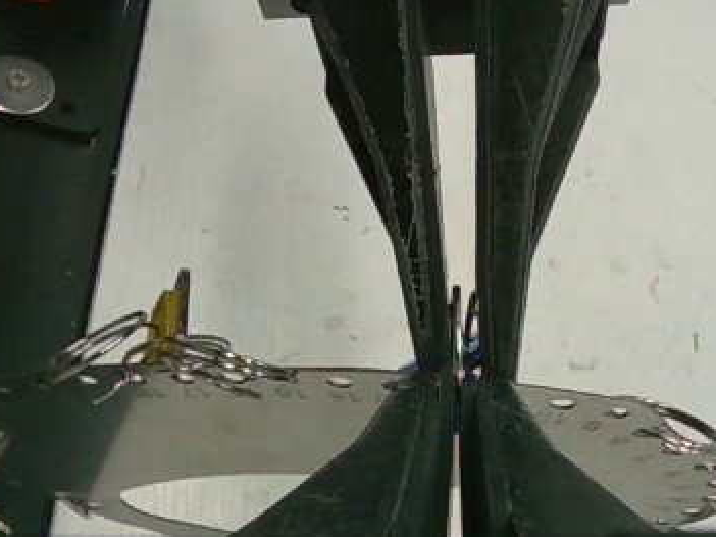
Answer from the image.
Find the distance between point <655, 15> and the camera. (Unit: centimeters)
~63.4 centimeters

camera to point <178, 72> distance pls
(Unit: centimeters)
~44.9 centimeters

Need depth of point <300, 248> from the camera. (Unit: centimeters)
~43.9 centimeters

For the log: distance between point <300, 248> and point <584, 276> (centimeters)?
~17.5 centimeters

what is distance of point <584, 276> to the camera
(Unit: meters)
~0.508 meters

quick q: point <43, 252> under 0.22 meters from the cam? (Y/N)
N

